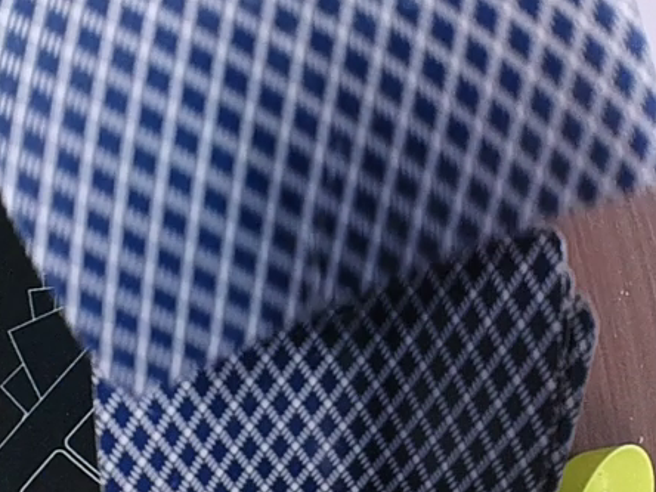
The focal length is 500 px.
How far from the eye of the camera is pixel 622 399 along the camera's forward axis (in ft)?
1.193

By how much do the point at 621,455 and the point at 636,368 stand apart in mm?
110

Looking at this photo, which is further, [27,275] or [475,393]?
[27,275]

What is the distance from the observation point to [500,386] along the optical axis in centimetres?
5.5

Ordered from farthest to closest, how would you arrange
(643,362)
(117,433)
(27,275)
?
(643,362)
(27,275)
(117,433)

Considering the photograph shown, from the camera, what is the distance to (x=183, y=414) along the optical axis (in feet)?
0.176

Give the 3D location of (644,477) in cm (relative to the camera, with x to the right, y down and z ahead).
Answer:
(24.0, 17.0, 29.7)

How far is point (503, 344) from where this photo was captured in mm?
55

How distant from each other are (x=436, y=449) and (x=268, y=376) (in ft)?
0.074

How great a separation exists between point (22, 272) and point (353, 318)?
0.645ft

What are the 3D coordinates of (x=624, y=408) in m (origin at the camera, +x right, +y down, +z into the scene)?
(0.255, 0.136, 0.364)

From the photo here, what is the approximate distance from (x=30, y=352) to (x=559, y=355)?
0.217m

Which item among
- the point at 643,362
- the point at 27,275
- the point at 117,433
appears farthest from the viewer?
the point at 643,362

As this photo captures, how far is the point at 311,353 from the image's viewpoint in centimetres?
5.9

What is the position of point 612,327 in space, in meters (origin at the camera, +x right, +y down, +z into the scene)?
(0.235, 0.065, 0.365)

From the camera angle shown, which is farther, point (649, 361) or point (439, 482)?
point (649, 361)

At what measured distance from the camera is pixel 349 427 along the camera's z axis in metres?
0.059

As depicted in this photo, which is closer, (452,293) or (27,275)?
(452,293)

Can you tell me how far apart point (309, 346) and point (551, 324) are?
2.9 cm

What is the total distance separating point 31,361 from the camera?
0.194m

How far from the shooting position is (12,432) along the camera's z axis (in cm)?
18.5

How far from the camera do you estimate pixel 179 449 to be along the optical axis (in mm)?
53
